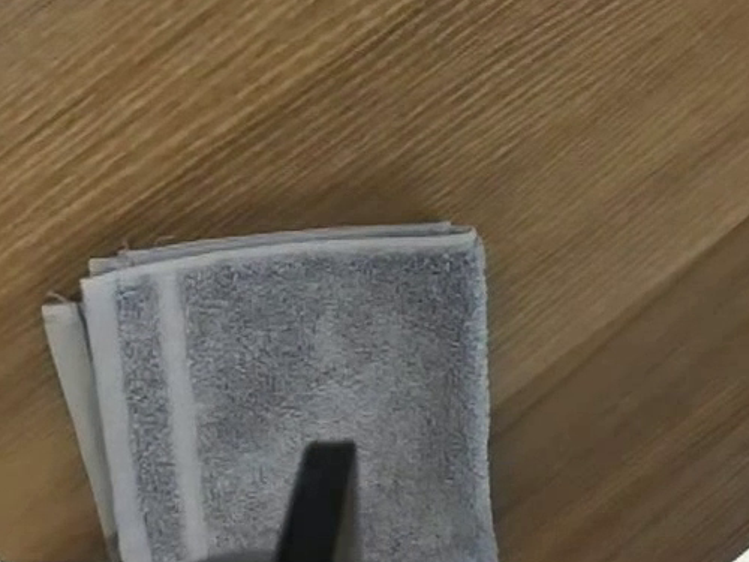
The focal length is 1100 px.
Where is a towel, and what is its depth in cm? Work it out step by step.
Location: (322, 370)
Opposite edges: (103, 442), (488, 389)
Span in pixels = √((488 - 103)² + (442 - 389)²) = 389 px
Physical span ≈ 16.2 cm
Depth = focal length · physical span / span in pixels = 1100 · 16.2 / 389 = 45.8 cm
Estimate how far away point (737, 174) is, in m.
0.508
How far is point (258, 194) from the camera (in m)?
0.449
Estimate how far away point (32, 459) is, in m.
0.458
